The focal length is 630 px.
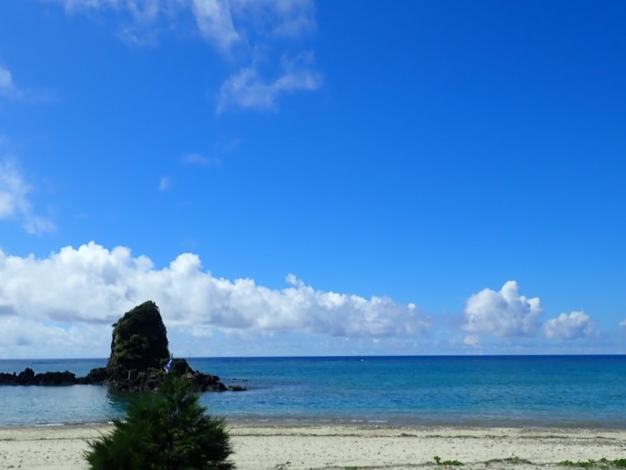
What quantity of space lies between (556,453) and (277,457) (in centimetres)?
1050

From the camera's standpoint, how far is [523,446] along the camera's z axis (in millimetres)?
26271

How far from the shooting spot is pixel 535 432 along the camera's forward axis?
34991 mm

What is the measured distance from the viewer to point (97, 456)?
466 inches

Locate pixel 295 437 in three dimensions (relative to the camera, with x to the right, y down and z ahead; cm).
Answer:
(-87, 1026, 3220)

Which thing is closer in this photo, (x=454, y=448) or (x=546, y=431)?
(x=454, y=448)

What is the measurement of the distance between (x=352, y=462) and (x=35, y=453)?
12928mm

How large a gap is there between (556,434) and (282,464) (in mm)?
18900

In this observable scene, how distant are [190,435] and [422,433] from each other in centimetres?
2492

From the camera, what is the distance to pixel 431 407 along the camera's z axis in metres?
53.6

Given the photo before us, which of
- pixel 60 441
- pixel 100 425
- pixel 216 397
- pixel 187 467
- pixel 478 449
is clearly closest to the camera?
pixel 187 467

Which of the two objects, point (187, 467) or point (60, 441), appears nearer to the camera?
point (187, 467)

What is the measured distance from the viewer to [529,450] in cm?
2472

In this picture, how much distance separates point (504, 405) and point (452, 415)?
33.1 feet

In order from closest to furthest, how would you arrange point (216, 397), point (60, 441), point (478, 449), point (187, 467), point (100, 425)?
point (187, 467)
point (478, 449)
point (60, 441)
point (100, 425)
point (216, 397)

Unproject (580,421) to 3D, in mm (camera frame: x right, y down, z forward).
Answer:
(18073, 12627, 42120)

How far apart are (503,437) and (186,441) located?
929 inches

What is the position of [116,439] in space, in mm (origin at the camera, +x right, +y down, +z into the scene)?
(-3625, 3778, 11905)

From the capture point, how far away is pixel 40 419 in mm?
49601

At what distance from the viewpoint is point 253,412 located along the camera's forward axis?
52.0 m

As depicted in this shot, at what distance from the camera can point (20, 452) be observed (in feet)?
86.9

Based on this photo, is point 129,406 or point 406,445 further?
point 406,445

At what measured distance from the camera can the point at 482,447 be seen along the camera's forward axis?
2642cm
